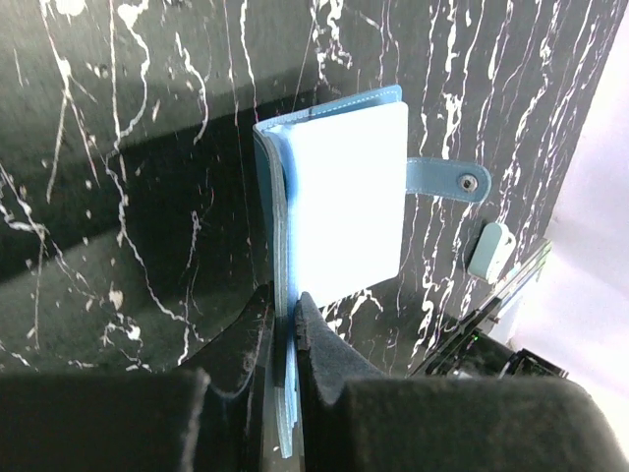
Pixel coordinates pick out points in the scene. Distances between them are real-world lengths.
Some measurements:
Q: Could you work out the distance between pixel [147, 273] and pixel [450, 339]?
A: 489 millimeters.
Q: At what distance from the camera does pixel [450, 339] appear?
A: 577 millimeters.
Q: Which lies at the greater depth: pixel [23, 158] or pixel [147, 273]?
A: Pixel [147, 273].
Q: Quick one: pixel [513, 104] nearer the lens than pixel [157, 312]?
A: Nope.
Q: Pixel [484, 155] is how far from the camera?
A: 396 millimeters.
